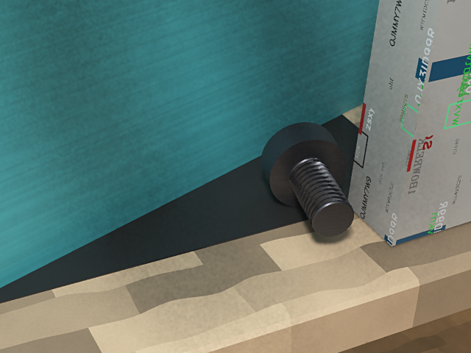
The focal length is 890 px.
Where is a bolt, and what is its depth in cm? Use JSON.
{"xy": [309, 175], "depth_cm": 40.4}
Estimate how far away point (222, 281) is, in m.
0.380
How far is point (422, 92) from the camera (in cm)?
36.2
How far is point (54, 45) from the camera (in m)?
0.333
